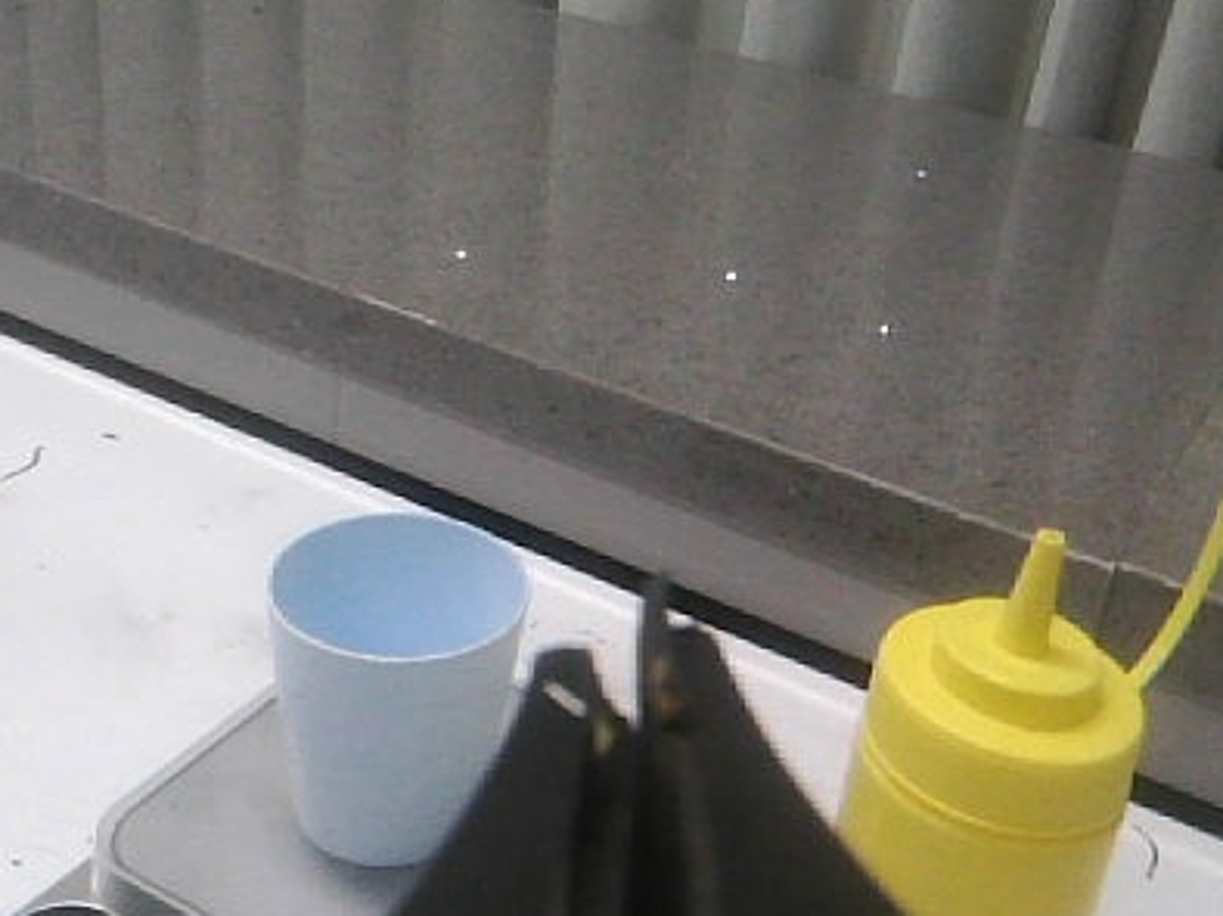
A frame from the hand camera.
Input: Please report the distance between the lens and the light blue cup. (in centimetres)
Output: 47 cm.
